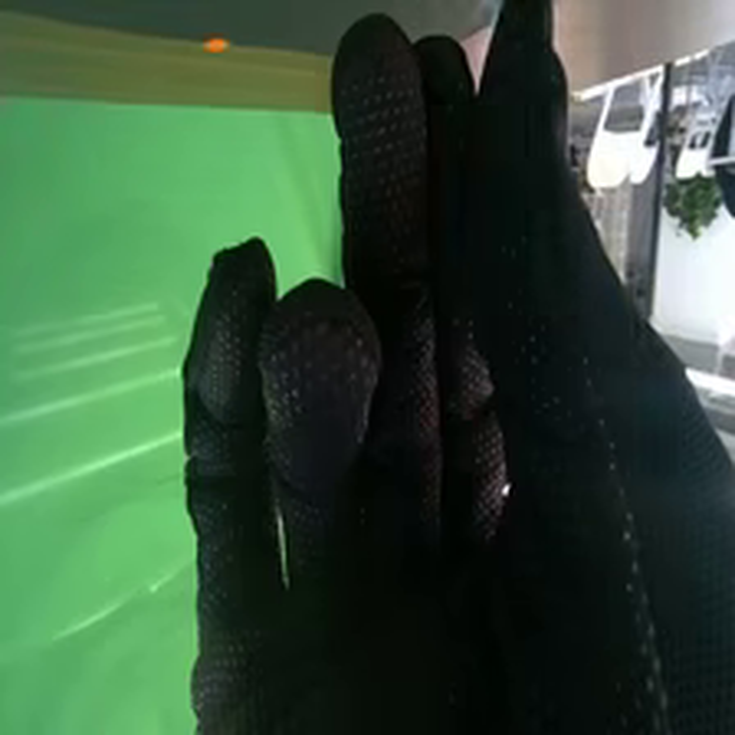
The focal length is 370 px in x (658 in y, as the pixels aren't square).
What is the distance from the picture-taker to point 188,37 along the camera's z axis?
0.710ft

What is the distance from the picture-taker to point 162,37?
0.214 meters

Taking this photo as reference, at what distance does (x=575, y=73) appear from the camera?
36.2 centimetres

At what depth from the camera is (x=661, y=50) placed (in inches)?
13.29
